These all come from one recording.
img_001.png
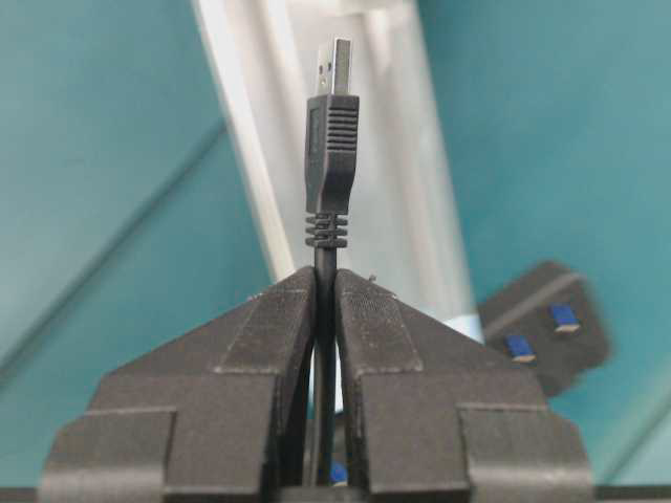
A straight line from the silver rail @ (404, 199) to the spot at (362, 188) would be 0.7 inches long.
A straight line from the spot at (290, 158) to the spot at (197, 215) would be 1.5 inches long.
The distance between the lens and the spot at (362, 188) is 9.5 inches.
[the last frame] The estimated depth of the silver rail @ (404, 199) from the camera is 9.8 inches.
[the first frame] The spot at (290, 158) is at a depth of 9.0 inches.
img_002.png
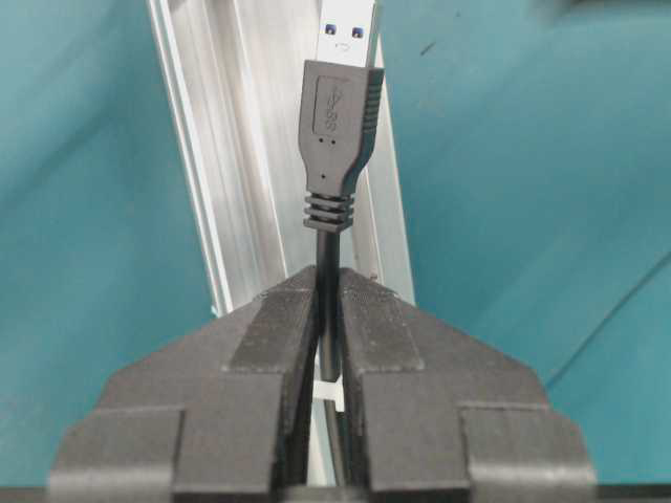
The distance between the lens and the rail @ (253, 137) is 7.7 inches.
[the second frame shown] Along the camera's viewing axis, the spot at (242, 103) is 7.5 inches out.
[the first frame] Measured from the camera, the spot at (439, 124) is 10.0 inches away.
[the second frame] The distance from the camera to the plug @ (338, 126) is 5.7 inches.
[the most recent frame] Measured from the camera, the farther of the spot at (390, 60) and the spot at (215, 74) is the spot at (390, 60).
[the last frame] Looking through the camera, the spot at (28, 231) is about 7.9 inches away.
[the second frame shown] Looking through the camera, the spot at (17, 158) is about 7.7 inches away.
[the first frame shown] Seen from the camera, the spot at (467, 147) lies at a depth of 10.2 inches.
